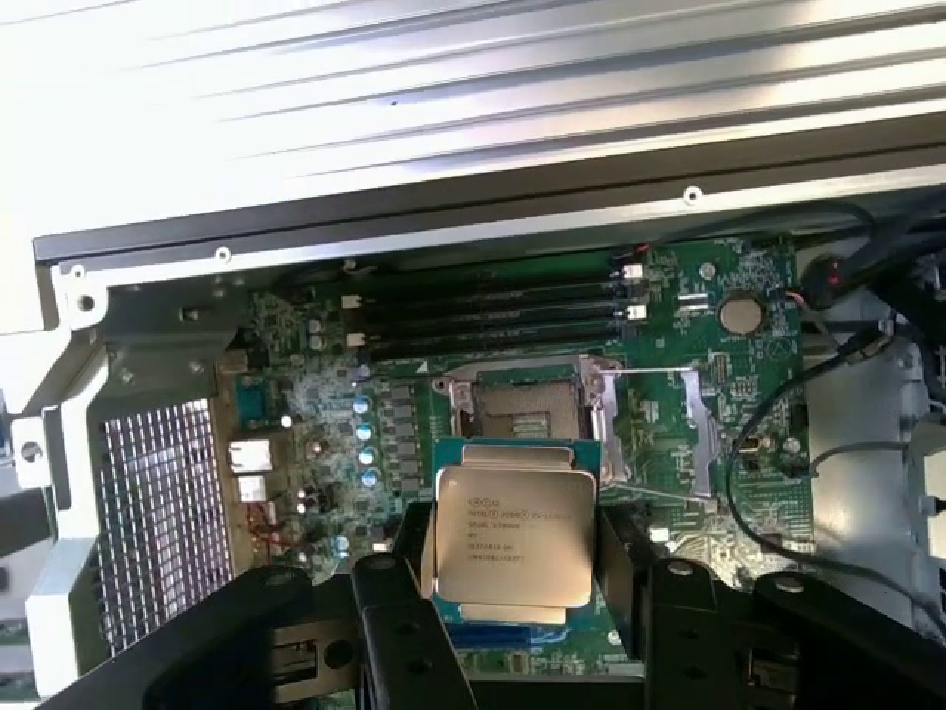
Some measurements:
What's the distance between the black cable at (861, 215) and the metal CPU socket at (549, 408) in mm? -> around 164 mm
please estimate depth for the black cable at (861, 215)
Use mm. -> around 209 mm
